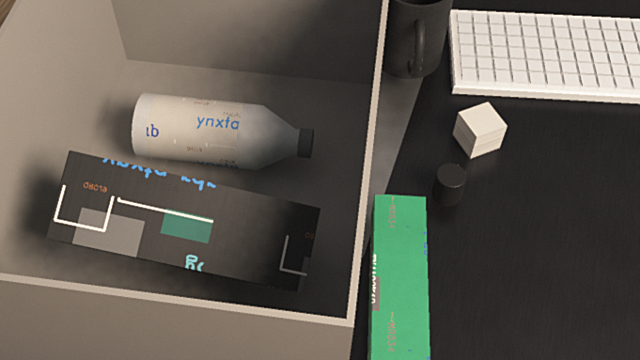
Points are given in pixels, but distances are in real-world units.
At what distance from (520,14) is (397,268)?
15.97 inches

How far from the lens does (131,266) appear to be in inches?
26.81

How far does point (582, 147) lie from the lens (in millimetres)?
780

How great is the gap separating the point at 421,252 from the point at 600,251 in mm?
185

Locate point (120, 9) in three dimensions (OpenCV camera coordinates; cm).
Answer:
(-21.8, -18.6, 77.6)

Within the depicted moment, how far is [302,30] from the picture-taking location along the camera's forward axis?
76.8 cm

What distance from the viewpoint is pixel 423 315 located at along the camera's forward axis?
621 millimetres

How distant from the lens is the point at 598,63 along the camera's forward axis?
834mm

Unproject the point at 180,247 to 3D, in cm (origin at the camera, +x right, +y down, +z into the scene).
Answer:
(-10.9, 5.3, 56.5)

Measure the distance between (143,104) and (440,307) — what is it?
0.348m

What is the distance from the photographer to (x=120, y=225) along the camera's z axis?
0.558 metres

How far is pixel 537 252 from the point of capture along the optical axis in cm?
70.4

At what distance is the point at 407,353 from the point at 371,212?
16.3 centimetres

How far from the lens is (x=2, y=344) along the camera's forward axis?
1.711 feet

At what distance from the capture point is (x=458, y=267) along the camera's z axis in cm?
69.2

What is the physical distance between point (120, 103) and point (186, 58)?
0.092 metres

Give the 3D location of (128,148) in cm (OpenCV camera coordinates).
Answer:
(-20.5, -3.3, 76.3)
